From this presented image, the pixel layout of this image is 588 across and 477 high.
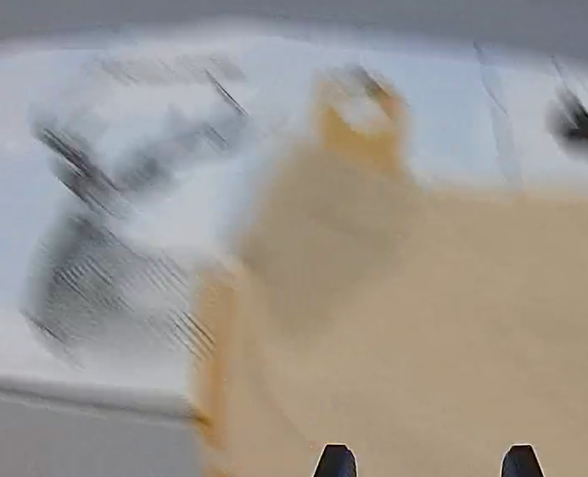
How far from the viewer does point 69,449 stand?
214 millimetres

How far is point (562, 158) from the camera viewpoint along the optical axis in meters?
0.32

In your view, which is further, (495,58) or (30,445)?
(495,58)

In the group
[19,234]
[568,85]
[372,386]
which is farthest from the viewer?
[568,85]

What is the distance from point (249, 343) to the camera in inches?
8.89

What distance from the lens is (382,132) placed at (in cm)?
33.0

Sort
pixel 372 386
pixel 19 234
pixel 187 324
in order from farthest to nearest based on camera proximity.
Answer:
1. pixel 19 234
2. pixel 187 324
3. pixel 372 386

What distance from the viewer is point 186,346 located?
24.4cm

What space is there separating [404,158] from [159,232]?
15.0 centimetres

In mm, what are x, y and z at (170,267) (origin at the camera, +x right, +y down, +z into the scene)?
(-65, 13, 272)

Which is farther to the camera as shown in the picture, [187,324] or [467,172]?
[467,172]

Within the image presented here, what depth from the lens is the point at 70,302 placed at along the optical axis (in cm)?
26.3

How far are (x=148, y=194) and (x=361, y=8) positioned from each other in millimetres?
260

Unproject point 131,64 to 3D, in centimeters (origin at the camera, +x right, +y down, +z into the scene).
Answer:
(-13.6, -14.1, 39.6)

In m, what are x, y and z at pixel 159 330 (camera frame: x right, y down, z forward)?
(-0.067, 0.042, 0.250)

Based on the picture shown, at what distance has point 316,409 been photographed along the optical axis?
0.658ft

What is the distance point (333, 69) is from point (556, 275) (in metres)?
0.23

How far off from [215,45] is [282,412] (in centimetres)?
30.7

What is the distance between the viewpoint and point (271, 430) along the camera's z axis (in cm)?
19.9

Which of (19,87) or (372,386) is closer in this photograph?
(372,386)

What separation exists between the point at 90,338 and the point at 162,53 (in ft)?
0.81

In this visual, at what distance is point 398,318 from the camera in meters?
0.23

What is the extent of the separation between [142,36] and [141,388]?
0.32 metres
